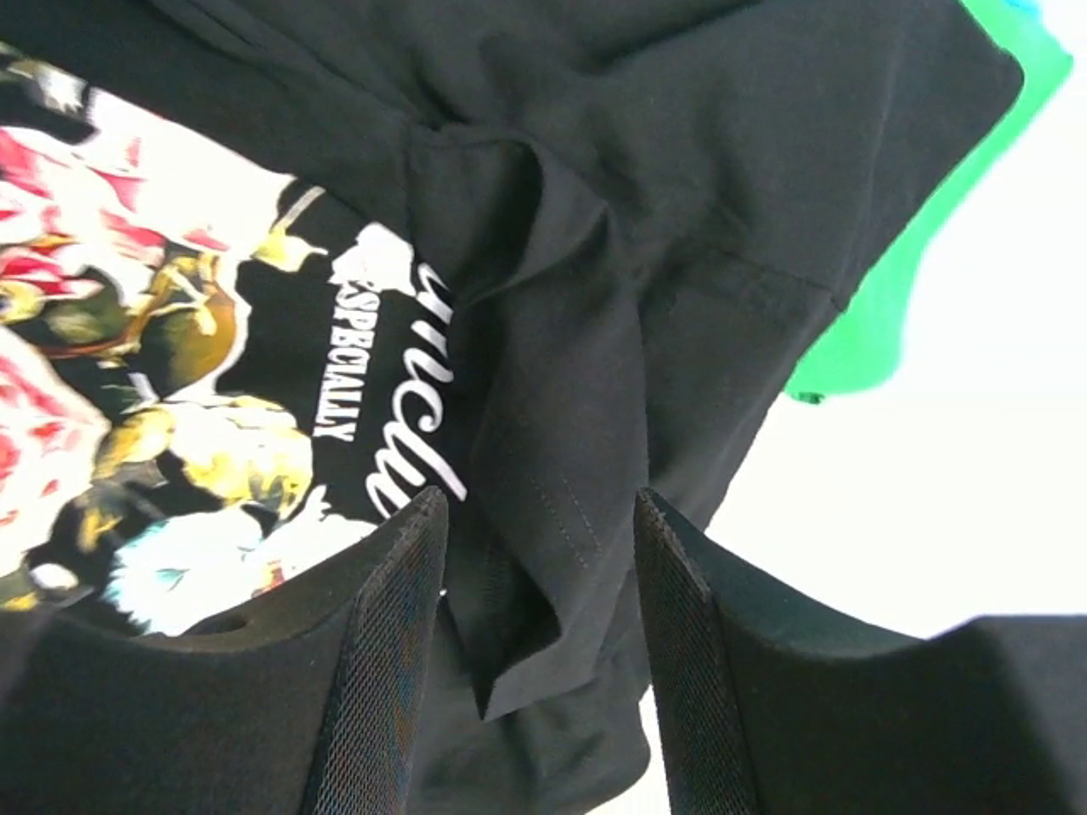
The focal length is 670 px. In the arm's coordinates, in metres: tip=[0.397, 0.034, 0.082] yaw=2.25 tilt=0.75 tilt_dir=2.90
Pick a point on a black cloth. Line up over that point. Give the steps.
Black cloth: pixel (651, 191)
Spot straight below the gripper: (405, 400)
Error right in the picture ≈ 0.063 m
Error up in the picture ≈ 0.059 m
Picture right, in the arm's axes = (cos(yaw), sin(yaw)) = (cos(2.25), sin(2.25)) = (-0.628, 0.778)
Picture up, in the arm's axes = (-sin(yaw), cos(yaw)) = (-0.778, -0.628)
Move = error right * picture right + error up * picture up = 0.063 * (-0.628, 0.778) + 0.059 * (-0.778, -0.628) = (-0.085, 0.012) m
Target = tip + move = (0.397, 0.034) + (-0.085, 0.012) = (0.312, 0.046) m
Length of the move = sqrt((-0.085)^2 + 0.012^2) = 0.086 m
Lined up already (within 0.02 m)? 0.086 >= 0.02, so no
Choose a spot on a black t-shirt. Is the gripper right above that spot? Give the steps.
Black t-shirt: pixel (515, 255)
Spot straight below the gripper: (405, 400)
Error right in the picture ≈ 0.022 m
Error up in the picture ≈ 0.044 m
Picture right, in the arm's axes = (cos(yaw), sin(yaw)) = (cos(2.25), sin(2.25)) = (-0.628, 0.778)
Picture up, in the arm's axes = (-sin(yaw), cos(yaw)) = (-0.778, -0.628)
Move = error right * picture right + error up * picture up = 0.022 * (-0.628, 0.778) + 0.044 * (-0.778, -0.628) = (-0.048, -0.011) m
Target = tip + move = (0.397, 0.034) + (-0.048, -0.011) = (0.349, 0.023) m
Length of the move = sqrt((-0.048)^2 + (-0.011)^2) = 0.049 m
Lined up (within 0.02 m)? 0.049 >= 0.02, so no
